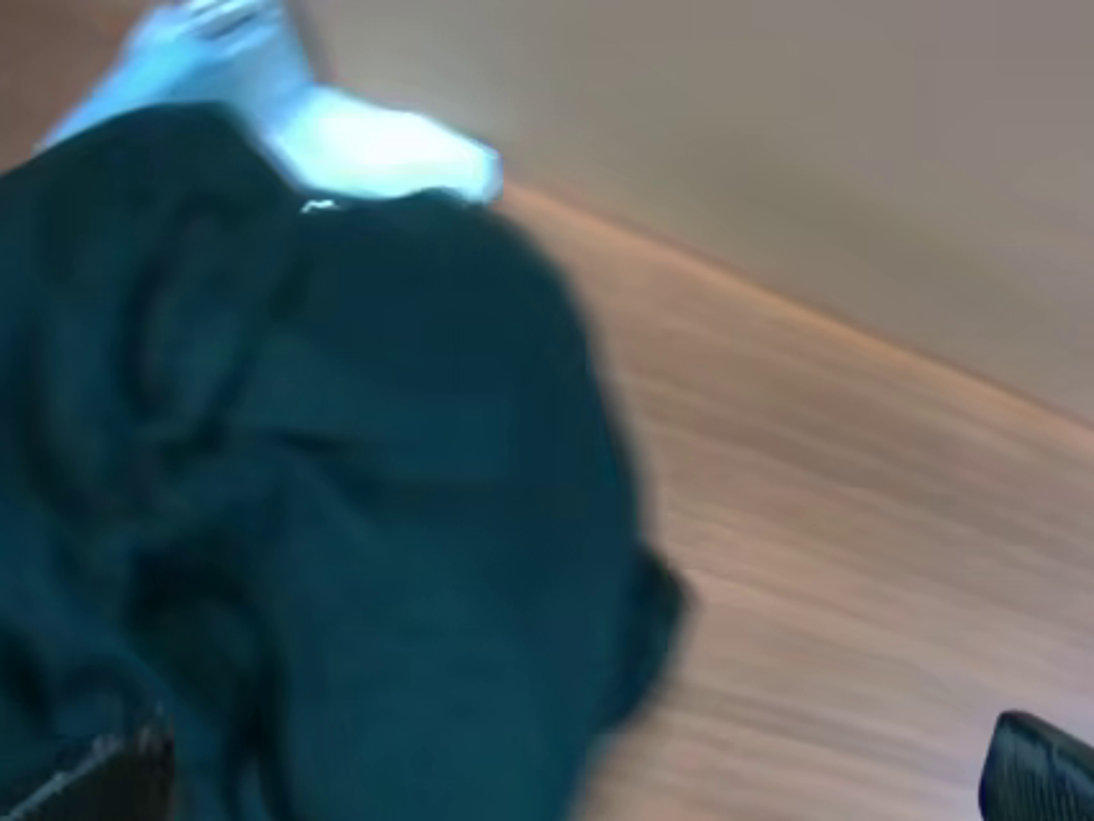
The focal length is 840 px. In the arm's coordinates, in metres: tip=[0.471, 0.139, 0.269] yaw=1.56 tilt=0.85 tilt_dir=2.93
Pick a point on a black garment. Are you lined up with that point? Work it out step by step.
Black garment: at (201, 473)
Going straight down, the gripper lands at: (446, 772)
Gap right in the picture ≈ -0.086 m
Gap up in the picture ≈ 0.089 m
Picture right, in the arm's axes = (cos(yaw), sin(yaw)) = (cos(1.56), sin(1.56)) = (0.011, 1.000)
Picture up, in the arm's axes = (-sin(yaw), cos(yaw)) = (-1.000, 0.011)
Move = gap right * picture right + gap up * picture up = -0.086 * (0.011, 1.000) + 0.089 * (-1.000, 0.011) = (-0.090, -0.085) m
Goal = tip + move = (0.471, 0.139) + (-0.090, -0.085) = (0.381, 0.054) m
Distance to move = sqrt((-0.090)^2 + (-0.085)^2) = 0.124 m
Lined up (within 0.02 m)? 0.124 >= 0.02, so no
